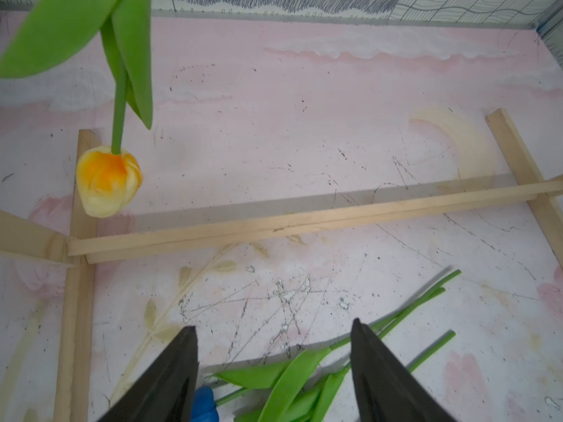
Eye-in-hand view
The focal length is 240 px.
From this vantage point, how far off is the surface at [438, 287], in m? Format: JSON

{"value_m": 0.290}

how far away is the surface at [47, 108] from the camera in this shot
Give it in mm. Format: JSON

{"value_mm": 287}

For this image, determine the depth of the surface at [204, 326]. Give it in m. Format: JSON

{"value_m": 0.243}

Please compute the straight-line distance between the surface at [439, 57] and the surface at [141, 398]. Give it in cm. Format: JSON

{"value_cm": 59.7}

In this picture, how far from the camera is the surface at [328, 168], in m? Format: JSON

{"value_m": 0.326}

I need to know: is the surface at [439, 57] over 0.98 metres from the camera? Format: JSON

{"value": false}

